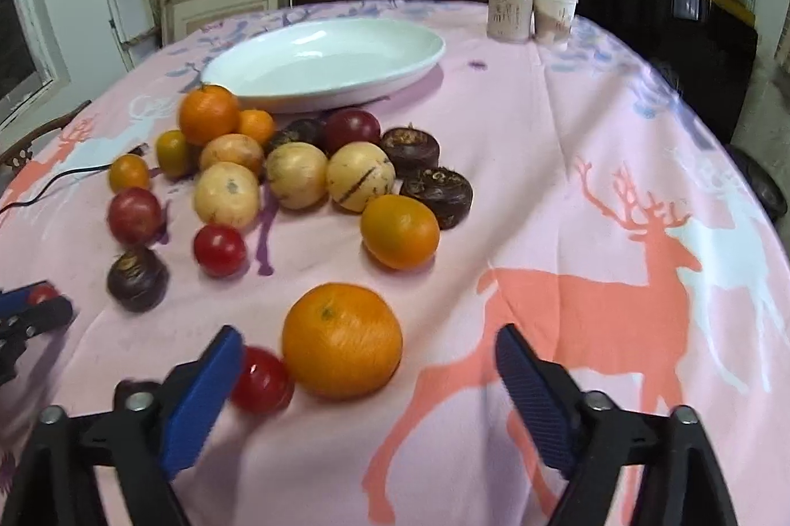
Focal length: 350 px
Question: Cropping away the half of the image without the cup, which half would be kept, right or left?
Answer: right

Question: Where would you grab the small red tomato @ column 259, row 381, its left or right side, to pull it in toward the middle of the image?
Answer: right

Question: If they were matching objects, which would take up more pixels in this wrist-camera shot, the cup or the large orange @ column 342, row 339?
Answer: the large orange

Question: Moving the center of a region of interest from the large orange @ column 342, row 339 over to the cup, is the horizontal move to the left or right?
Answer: right

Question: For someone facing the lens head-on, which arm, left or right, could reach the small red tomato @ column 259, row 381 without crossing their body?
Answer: right

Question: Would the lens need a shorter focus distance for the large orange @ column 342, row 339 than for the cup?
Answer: yes

